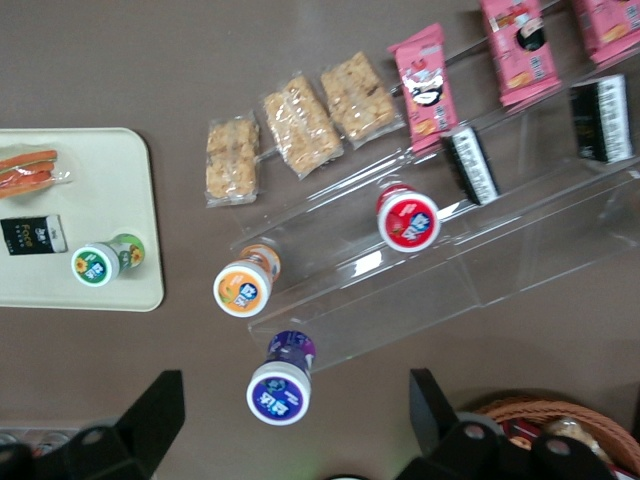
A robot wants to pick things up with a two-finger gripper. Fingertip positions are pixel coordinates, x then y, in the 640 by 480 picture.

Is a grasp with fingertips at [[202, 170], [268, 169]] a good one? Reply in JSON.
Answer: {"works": true}

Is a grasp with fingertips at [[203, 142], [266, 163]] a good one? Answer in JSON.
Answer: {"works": true}

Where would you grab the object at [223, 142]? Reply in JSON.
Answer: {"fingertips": [[200, 166], [269, 164]]}

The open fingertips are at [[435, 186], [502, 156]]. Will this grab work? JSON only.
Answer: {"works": true}

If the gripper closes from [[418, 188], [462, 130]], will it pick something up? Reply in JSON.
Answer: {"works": false, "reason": "finger_hits_object"}

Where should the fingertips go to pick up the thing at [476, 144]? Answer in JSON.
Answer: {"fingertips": [[441, 176], [490, 154]]}

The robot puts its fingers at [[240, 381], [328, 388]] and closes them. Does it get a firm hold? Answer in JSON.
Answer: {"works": true}

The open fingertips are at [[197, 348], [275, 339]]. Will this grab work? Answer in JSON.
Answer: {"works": false, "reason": "misses"}

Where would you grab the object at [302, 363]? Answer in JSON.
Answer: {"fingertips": [[244, 367], [322, 392]]}

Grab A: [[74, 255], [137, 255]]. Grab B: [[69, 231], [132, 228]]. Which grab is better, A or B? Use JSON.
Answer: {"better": "A", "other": "slips"}

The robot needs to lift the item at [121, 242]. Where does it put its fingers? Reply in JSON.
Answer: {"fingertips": [[92, 234], [120, 283]]}

